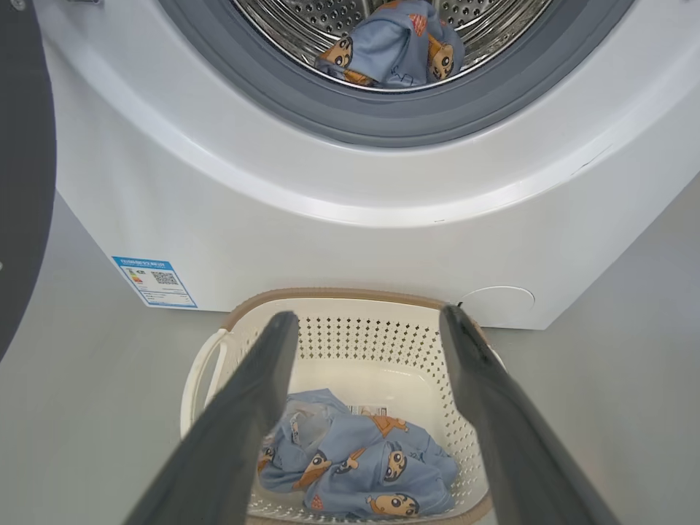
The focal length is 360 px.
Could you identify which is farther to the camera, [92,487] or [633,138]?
[92,487]

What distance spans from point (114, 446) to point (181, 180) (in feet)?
1.120

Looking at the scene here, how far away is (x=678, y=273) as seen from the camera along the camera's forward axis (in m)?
0.594

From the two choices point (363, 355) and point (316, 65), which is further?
point (363, 355)

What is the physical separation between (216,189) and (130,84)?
0.098 meters

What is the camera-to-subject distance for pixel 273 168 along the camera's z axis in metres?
0.321

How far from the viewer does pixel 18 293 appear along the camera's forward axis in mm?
237

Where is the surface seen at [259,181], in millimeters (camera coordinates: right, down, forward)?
(-81, -73, 328)

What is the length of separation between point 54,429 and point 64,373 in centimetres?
6.9

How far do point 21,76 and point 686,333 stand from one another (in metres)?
0.825

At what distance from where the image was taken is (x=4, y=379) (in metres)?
0.464

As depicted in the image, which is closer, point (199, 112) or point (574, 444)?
point (199, 112)

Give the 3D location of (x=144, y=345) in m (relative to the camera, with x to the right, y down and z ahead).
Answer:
(-0.280, 0.115, 0.510)

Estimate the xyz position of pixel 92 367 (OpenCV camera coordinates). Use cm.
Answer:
(-33.7, 13.8, 48.7)

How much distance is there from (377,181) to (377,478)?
0.918 ft

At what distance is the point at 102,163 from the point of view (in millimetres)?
303

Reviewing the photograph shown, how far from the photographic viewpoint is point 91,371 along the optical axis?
1.588 feet

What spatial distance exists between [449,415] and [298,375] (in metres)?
0.195

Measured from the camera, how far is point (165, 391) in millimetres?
476

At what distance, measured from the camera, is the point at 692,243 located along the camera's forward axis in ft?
2.091

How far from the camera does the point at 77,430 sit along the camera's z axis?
445 mm
